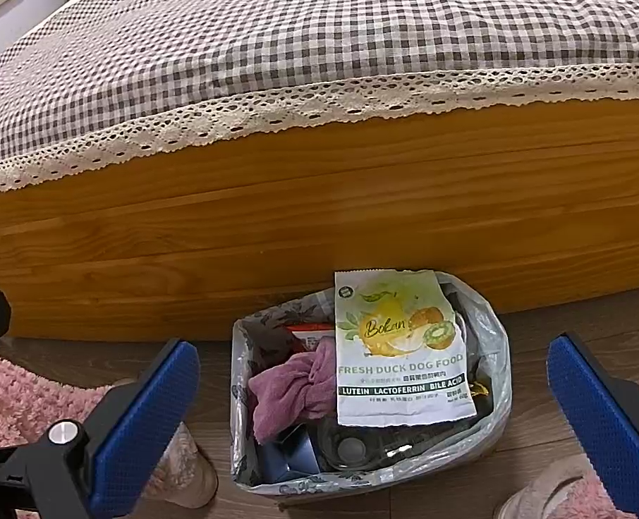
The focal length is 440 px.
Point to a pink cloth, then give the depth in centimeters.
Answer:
[293,386], 40.5 centimeters

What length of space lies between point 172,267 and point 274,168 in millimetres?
204

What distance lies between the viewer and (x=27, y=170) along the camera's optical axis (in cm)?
38.8

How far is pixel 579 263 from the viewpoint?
1.499 ft

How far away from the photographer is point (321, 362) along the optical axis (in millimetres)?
423

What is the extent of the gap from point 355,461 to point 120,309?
1.290 ft

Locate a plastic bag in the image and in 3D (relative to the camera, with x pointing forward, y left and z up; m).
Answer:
(494, 369), at (0.376, -0.161, -0.106)

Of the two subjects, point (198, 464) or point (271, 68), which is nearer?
point (271, 68)

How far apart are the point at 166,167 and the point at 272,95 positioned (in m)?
0.126

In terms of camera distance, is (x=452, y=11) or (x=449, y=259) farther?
(x=449, y=259)

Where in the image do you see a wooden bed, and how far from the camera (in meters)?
[378,206], 0.401 meters

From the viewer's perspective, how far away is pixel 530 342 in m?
0.580

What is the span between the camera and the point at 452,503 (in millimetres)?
473

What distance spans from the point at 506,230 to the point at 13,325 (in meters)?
0.862

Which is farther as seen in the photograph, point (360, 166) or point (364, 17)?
point (360, 166)

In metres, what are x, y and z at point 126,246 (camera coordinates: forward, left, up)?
(0.471, 0.225, 0.011)

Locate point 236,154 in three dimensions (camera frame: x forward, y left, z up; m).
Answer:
(0.363, 0.073, 0.088)

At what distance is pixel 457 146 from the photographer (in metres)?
0.340

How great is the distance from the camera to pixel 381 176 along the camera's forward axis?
37.2cm

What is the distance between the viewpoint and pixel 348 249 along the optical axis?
45.3 cm

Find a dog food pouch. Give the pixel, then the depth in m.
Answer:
(403, 347), 0.420 m
